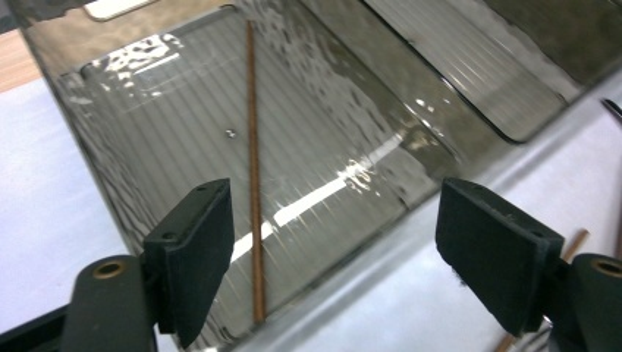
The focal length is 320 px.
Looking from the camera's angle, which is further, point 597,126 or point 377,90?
point 597,126

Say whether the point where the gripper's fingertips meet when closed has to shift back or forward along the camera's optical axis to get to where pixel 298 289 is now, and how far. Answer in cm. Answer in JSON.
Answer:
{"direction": "forward", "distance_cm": 9.1}

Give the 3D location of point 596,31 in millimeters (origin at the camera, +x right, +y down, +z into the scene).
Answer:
(214, -109, 237)

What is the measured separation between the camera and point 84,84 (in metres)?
0.260

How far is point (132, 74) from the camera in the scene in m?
0.266

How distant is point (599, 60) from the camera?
0.252m

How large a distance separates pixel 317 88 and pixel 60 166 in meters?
0.199

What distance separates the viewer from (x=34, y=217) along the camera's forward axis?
8.49 inches

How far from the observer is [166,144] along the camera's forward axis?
9.51 inches

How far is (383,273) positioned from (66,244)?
0.212 metres

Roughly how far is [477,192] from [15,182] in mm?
291

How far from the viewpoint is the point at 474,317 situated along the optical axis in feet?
0.667

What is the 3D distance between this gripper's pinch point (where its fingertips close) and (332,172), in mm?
125

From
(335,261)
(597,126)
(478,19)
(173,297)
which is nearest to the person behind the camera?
(173,297)

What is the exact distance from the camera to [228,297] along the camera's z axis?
7.83 inches

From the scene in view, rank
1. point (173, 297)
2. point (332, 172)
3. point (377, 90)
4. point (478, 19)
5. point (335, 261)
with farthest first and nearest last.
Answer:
point (478, 19) > point (332, 172) > point (335, 261) > point (377, 90) > point (173, 297)

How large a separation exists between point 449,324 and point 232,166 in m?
0.182

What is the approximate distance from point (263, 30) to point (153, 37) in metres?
0.100

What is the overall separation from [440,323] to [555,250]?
0.524 feet

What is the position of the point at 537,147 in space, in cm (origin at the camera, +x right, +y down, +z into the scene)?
(18.5, -2.4, 25.8)

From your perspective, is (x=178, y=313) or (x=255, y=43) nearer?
(x=178, y=313)

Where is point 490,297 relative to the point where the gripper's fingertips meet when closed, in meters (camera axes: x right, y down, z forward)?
(0.035, 0.023, -0.034)

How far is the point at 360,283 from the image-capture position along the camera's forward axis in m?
0.209

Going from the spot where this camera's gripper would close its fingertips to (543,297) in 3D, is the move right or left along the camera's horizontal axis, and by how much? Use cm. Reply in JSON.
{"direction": "right", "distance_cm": 4.1}

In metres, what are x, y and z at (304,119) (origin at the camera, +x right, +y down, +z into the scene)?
(-0.005, -0.046, 0.255)

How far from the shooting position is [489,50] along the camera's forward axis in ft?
0.984

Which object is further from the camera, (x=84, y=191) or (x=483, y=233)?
(x=84, y=191)
